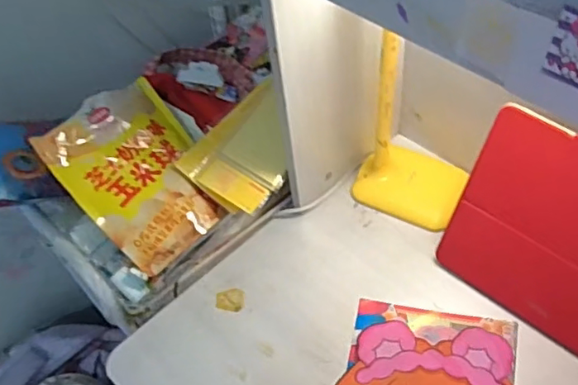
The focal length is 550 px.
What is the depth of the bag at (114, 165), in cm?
69.0
